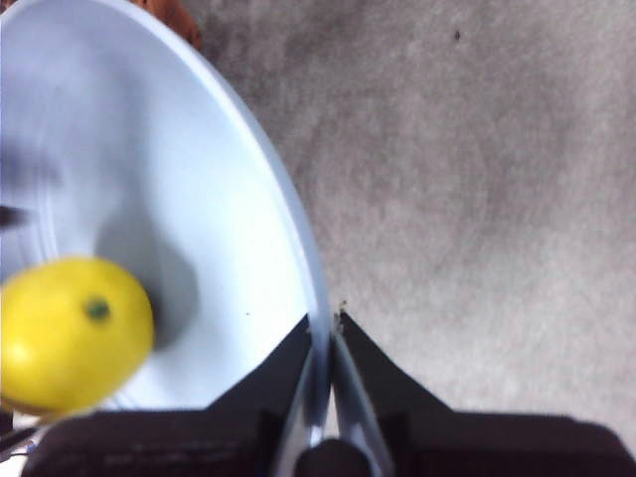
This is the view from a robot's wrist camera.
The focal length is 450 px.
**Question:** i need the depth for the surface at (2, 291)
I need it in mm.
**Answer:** Along the camera's viewing axis, the surface at (2, 291) is 172 mm out.

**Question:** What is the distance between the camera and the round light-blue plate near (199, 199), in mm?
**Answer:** The distance between the lens and the round light-blue plate near (199, 199) is 163 mm.

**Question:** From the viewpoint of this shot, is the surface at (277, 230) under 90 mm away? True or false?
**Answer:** false

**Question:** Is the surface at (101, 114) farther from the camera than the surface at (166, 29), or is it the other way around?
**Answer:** Of the surface at (101, 114) and the surface at (166, 29), the one farther from the camera is the surface at (101, 114).

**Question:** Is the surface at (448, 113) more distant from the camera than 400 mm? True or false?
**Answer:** false

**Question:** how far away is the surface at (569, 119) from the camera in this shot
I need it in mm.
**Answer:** In this image, the depth of the surface at (569, 119) is roughly 197 mm.

